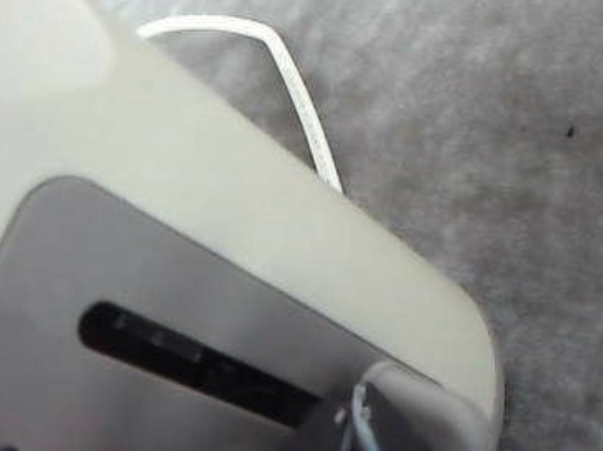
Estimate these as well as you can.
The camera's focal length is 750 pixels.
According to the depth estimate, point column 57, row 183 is 4.0 inches from the camera.
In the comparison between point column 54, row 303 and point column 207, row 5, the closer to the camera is point column 54, row 303.
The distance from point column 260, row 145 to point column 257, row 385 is 1.7 inches.
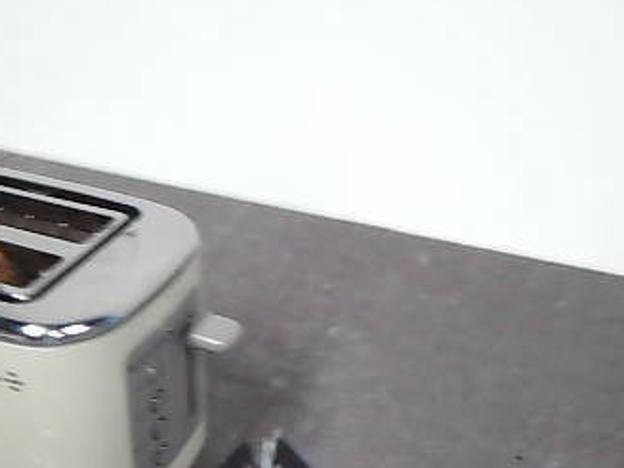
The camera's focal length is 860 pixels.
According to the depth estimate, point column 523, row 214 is 32.5 inches from the camera.
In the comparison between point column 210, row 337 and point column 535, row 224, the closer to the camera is point column 210, row 337.
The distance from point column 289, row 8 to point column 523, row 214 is 11.5 inches.
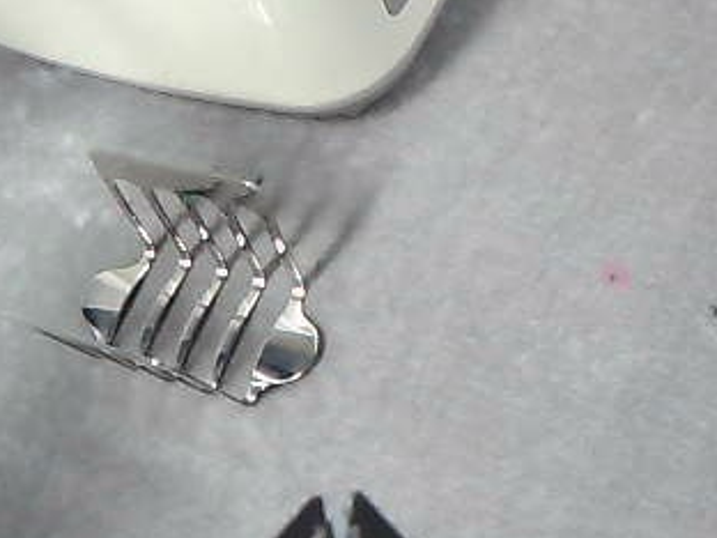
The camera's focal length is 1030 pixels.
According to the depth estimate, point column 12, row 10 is 18.0 inches from the camera.
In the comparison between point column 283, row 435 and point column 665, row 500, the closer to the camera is point column 665, row 500.
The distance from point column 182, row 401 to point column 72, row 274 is 3.5 inches.
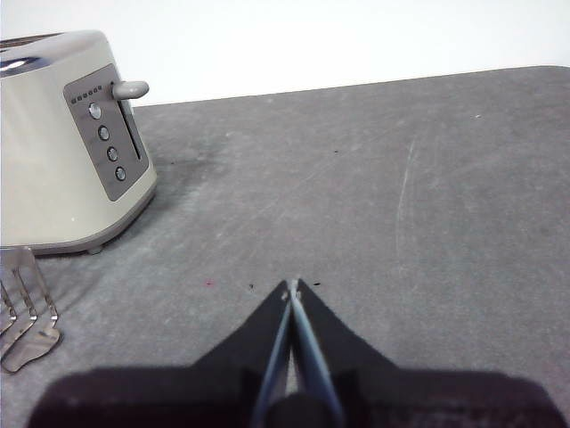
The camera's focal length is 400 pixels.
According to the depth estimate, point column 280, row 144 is 22.0 inches from the camera.
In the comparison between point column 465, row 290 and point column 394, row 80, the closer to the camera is point column 465, row 290.
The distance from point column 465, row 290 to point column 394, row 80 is 21.1 inches.
